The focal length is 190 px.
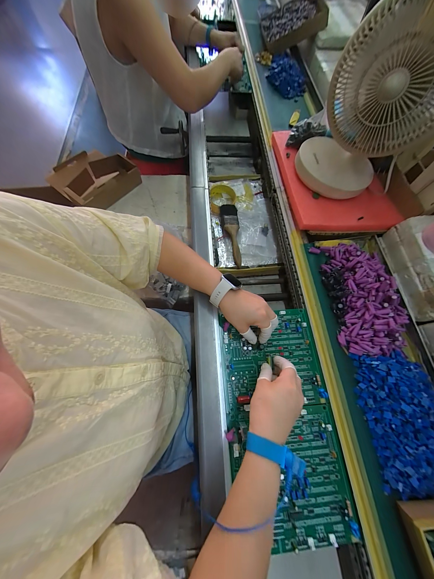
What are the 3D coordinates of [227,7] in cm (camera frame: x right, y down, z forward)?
(4.8, -135.2, 93.3)

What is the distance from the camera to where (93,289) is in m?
0.242

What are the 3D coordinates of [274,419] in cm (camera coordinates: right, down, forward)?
(7.5, 17.1, 25.5)

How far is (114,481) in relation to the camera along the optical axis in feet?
0.699

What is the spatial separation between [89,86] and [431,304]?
273.3cm

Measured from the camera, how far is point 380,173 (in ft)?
1.628

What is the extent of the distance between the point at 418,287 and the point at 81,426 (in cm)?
63.0

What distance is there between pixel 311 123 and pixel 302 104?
314 mm

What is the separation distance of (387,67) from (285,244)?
0.328 m

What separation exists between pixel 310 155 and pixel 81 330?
599mm

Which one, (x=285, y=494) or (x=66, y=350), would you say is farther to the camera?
(x=285, y=494)

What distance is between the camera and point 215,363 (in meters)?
0.359

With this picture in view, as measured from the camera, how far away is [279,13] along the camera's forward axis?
0.764m

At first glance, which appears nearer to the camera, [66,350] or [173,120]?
[66,350]

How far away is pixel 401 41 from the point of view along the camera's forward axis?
0.296 metres

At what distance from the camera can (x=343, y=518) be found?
296 millimetres

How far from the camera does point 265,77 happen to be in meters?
0.725

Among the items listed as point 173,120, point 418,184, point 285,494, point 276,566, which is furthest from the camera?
point 173,120

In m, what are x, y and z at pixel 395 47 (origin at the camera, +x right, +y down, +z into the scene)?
(0.278, -0.376, 0.302)

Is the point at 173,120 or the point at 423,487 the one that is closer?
the point at 423,487

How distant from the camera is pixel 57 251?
0.217 m

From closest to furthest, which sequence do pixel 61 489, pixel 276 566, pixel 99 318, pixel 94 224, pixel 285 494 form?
pixel 61 489, pixel 99 318, pixel 94 224, pixel 285 494, pixel 276 566

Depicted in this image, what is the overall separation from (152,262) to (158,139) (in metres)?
0.712
